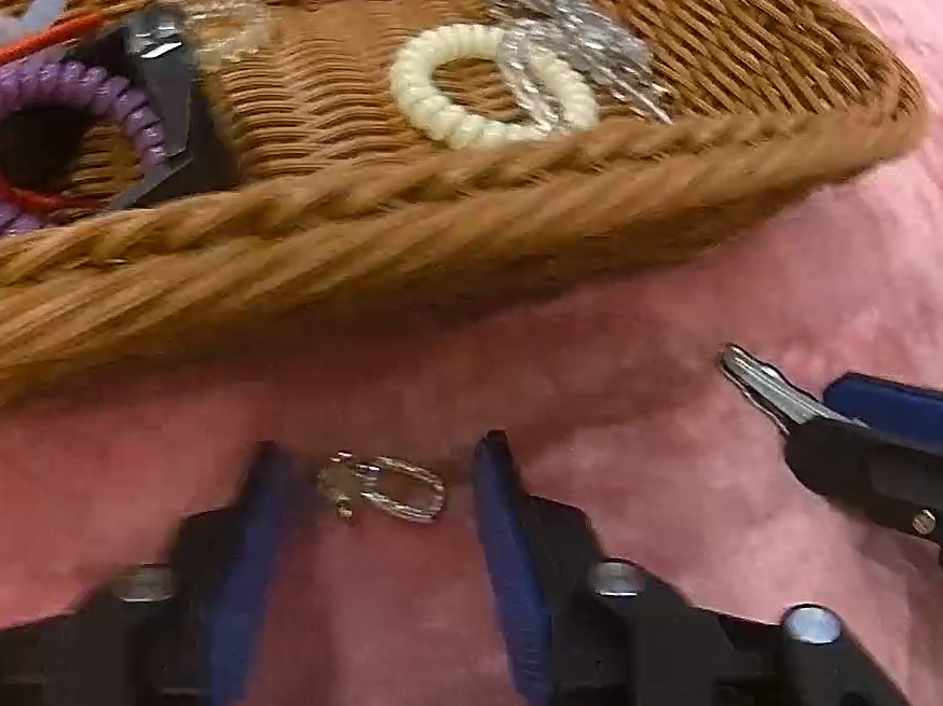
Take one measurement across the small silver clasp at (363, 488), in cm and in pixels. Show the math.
Actual size ≈ 2.5 cm
Endpoints: (316, 483), (446, 497)
Size in the image = sqrt((446 - 316)^2 + (497 - 483)^2) = 131 px
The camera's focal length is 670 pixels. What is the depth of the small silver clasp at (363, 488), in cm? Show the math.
Depth = focal length * actual size / size in the image = 670 * 2.5 / 131 = 12.8 cm
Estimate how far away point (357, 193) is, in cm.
8.5
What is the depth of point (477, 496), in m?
0.111
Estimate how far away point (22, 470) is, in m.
0.117
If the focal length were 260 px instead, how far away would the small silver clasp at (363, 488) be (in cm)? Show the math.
Depth = focal length * actual size / size in the image = 260 * 2.5 / 131 = 5.0 cm
